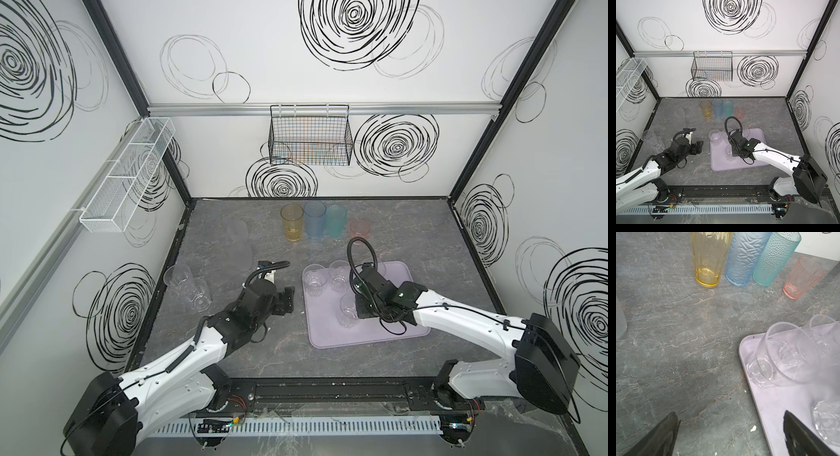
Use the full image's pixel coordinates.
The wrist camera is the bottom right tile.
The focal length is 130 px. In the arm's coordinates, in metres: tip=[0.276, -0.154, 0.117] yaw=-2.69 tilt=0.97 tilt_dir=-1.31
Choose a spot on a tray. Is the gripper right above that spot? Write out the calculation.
Tray: at (775, 401)
Going straight down, the gripper lands at: (709, 417)
Offset right in the picture ≈ 0.116 m
Offset up in the picture ≈ 0.022 m
Picture right, in the arm's axes = (cos(yaw), sin(yaw)) = (cos(-2.69), sin(-2.69)) = (-0.900, -0.436)
Picture up, in the arm's axes = (-sin(yaw), cos(yaw)) = (0.436, -0.900)
Move = offset right × picture right + offset up × picture up = 0.116 × (-0.900, -0.436) + 0.022 × (0.436, -0.900) = (-0.095, -0.070) m
Target = tip + move = (0.276, -0.154) + (-0.095, -0.070) = (0.181, -0.224) m
Length of the move = √((-0.095)² + (-0.070)²) = 0.118 m
Lined up (within 0.02 m)? 0.118 ≥ 0.02, so no
